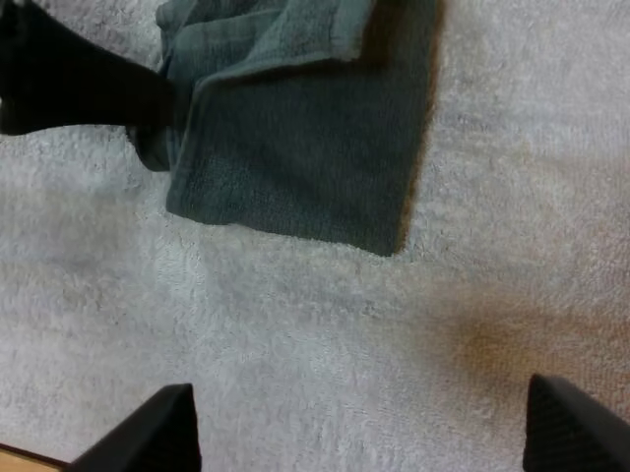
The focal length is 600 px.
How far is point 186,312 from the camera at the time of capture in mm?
330

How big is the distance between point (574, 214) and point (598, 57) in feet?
0.24

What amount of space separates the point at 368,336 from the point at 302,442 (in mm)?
65

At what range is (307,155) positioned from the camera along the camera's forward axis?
0.31 metres

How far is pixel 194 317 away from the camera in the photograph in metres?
0.33

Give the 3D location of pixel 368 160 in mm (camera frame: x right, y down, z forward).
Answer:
(24, -43, 304)

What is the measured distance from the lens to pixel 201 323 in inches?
12.88

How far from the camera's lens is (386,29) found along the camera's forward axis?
30.1cm

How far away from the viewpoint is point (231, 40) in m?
0.31

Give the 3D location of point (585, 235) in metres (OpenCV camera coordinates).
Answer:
(0.118, -0.005, 0.271)

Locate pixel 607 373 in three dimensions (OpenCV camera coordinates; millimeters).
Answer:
(125, 56, 265)

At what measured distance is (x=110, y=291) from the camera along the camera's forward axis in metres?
0.35

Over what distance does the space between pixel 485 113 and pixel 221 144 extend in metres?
0.14

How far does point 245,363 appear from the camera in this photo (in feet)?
1.04

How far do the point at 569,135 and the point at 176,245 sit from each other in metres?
0.21

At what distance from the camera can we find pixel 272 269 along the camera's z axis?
12.45 inches

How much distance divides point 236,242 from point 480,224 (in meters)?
0.13
